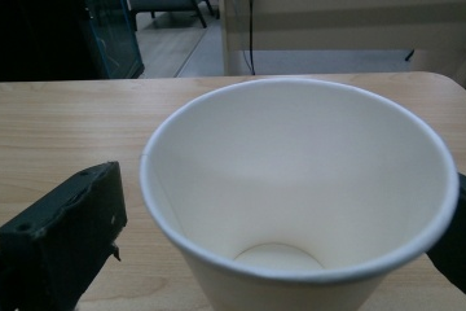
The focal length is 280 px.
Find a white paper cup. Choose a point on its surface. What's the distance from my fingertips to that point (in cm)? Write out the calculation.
Where the fingertips would meet: at (261, 171), depth: about 11.2 cm
White paper cup: at (298, 195), depth: about 12.5 cm
Ahead = object depth - fingertip depth = 12.5 - 11.2 = 1.3 cm
Right of the fingertips: about 1.8 cm
Down from the fingertips: about 1.1 cm
Total distance = sqrt(ahead^2 + right^2 + down^2) = sqrt(1.3^2 + 1.8^2 + 1.1^2) = 2.5 cm
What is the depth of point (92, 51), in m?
1.309
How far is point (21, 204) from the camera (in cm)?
18.4
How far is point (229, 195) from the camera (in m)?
0.118
